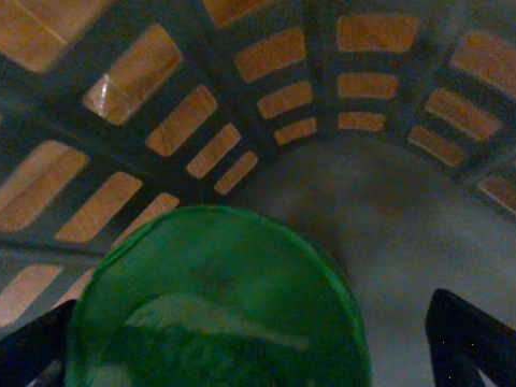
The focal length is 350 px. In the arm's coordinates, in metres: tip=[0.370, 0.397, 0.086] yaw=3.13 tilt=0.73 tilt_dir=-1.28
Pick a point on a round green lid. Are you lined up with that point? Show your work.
Round green lid: pixel (216, 306)
Spot straight below the gripper: (245, 317)
Error right in the picture ≈ 0.001 m
Error up in the picture ≈ 0.005 m
Picture right, in the arm's axes = (cos(yaw), sin(yaw)) = (cos(3.13), sin(3.13)) = (-1.000, 0.012)
Picture up, in the arm's axes = (-sin(yaw), cos(yaw)) = (-0.012, -1.000)
Move = error right · picture right + error up · picture up = 0.001 · (-1.000, 0.012) + 0.005 · (-0.012, -1.000) = (-0.001, -0.005) m
Target = tip + move = (0.370, 0.397) + (-0.001, -0.005) = (0.369, 0.392) m
Distance to move = √((-0.001)² + (-0.005)²) = 0.005 m
Lined up (within 0.02 m)? 0.005 < 0.02, so yes
